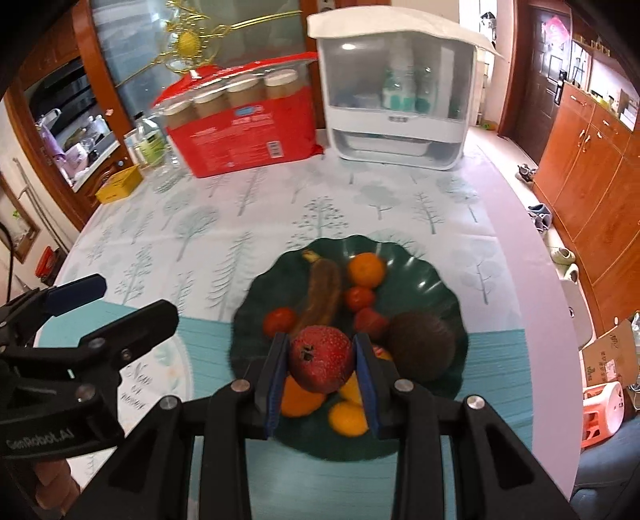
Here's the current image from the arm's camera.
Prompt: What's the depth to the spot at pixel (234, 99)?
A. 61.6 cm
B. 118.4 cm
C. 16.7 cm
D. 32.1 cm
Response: D. 32.1 cm

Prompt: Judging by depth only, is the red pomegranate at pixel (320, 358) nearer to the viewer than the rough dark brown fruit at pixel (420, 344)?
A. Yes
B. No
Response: A. Yes

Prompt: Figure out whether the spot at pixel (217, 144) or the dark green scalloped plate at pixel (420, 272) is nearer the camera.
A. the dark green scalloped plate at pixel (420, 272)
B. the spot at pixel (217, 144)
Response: A. the dark green scalloped plate at pixel (420, 272)

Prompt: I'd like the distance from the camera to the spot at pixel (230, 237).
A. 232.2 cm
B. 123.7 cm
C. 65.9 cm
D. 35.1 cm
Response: D. 35.1 cm

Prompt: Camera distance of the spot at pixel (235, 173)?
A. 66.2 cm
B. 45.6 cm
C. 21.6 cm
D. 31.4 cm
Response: B. 45.6 cm

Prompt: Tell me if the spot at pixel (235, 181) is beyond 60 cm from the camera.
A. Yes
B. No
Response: B. No

